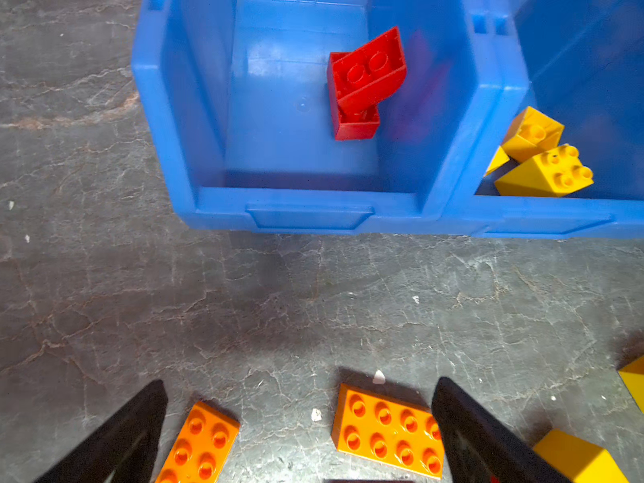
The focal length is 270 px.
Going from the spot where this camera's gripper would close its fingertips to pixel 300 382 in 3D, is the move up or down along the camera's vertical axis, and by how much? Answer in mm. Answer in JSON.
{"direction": "down", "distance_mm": 40}

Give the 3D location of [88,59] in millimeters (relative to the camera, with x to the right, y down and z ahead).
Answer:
(-203, -148, 217)

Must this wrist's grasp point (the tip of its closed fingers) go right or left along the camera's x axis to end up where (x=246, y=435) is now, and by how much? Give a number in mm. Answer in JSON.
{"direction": "left", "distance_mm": 40}

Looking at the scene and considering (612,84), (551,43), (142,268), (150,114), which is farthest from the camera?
(551,43)

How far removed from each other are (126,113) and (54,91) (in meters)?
0.063

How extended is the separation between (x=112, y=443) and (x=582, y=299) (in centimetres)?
30.5

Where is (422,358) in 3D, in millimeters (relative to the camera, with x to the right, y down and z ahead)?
(70, 78, 201)

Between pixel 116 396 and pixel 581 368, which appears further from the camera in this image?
pixel 581 368

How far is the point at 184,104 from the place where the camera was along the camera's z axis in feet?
0.413

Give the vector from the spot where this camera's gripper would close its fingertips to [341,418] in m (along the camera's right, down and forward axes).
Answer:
(0.020, 0.051, 0.075)

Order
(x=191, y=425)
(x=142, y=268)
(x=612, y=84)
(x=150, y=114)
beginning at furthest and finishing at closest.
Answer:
(x=612, y=84) → (x=142, y=268) → (x=191, y=425) → (x=150, y=114)

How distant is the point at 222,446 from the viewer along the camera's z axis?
0.158m

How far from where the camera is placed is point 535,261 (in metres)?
0.233

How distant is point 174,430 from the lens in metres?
0.166

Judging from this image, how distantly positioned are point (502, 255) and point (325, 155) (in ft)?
0.526

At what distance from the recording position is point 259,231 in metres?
0.178

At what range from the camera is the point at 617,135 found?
0.204 metres

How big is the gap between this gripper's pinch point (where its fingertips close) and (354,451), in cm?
9.7

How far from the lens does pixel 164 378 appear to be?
6.77 inches

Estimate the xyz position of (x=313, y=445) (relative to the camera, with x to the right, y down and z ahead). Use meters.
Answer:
(-0.006, 0.124, 0.178)

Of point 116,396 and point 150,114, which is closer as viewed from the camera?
point 150,114

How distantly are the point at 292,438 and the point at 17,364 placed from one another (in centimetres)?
18.4

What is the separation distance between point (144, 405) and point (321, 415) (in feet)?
0.434

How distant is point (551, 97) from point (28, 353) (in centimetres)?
43.7

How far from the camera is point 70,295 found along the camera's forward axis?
6.84 inches

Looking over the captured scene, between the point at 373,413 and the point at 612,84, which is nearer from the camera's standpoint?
the point at 373,413

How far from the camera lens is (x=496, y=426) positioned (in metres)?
0.075
